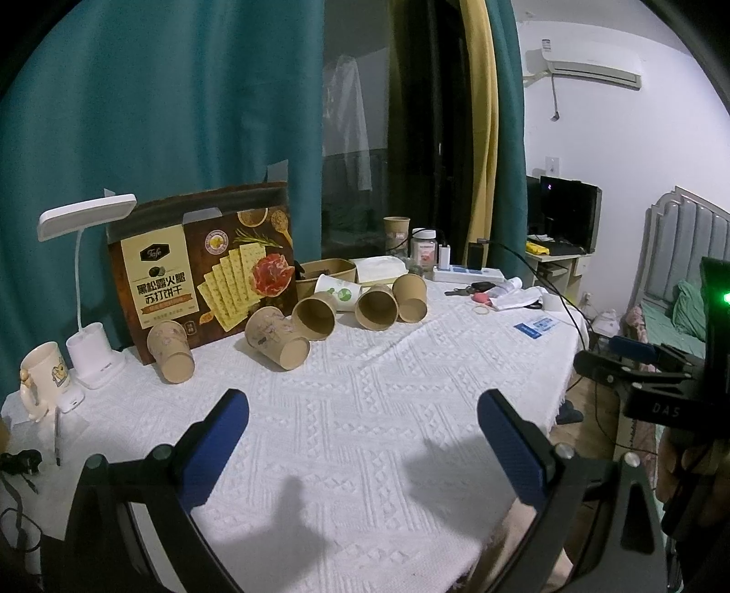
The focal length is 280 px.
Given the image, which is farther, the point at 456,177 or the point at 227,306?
the point at 456,177

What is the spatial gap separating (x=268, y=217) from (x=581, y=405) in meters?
1.712

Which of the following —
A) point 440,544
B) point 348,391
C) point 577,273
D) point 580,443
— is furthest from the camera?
point 577,273

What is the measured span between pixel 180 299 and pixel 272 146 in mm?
368

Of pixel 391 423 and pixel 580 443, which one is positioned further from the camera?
pixel 580 443

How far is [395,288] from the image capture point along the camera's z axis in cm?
54.6

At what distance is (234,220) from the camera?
0.421 meters

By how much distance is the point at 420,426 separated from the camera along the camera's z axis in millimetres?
297

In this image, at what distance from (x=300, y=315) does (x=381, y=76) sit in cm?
142.8

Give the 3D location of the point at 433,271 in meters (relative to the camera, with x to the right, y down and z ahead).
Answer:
(0.186, -0.102, 0.712)

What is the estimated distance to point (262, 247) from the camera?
473 mm

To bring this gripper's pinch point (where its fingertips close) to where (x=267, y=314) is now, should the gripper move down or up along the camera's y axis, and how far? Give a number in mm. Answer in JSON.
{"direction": "up", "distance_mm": 30}

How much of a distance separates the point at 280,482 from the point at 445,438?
0.180m

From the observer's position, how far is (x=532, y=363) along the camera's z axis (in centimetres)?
38.5

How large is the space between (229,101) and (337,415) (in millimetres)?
627

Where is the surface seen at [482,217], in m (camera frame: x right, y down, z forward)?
(0.502, -0.391, 1.051)

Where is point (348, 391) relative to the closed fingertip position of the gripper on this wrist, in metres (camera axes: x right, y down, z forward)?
(-0.017, 0.070, 0.225)

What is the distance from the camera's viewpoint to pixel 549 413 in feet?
0.949

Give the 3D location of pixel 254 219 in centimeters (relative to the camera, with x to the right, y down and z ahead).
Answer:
(-18.6, -16.0, 44.5)

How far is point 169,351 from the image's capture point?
1.087 feet

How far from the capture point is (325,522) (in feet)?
0.625

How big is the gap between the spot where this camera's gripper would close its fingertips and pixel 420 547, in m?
0.170

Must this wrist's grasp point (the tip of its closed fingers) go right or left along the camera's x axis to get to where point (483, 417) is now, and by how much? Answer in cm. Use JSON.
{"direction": "right", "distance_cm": 5.0}

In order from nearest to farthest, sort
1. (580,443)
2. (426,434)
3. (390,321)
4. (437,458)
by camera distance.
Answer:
(437,458) → (426,434) → (390,321) → (580,443)

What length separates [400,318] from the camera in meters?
0.536

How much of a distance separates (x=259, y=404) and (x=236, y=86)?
61.2cm
